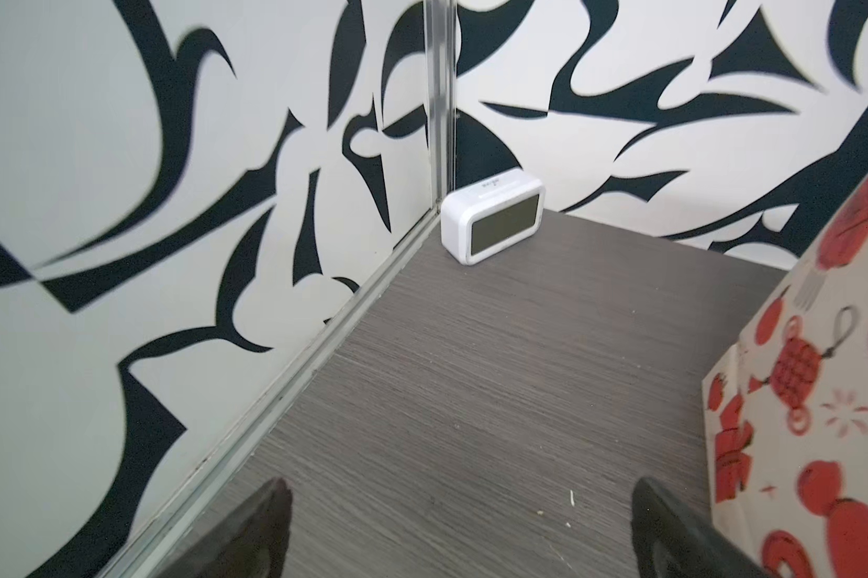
Question: sideways move needed to align with the bag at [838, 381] (mm)? Count left as positive.
Answer: -187

Question: sideways move needed to align with the white digital clock (mm)? Positive means left.
Answer: -51

Question: Tell me how far into the scene the bag sits, measured from the camera. I need it in mm.
Answer: 170

